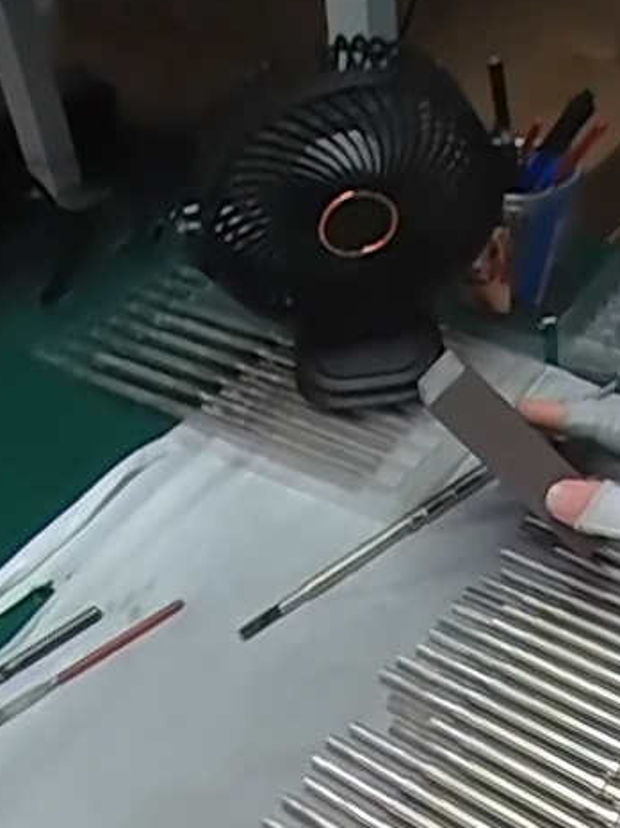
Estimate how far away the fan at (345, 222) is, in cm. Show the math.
Edge pixels: (237, 111), (441, 356)
Actual size ≈ 17.2 cm
Size in pixels = √((441 - 237)² + (356 - 111)²) = 319 px
Focal length ≈ 1020 px
Depth = focal length · actual size / size in pixels = 1020 · 17.2 / 319 = 55.0 cm
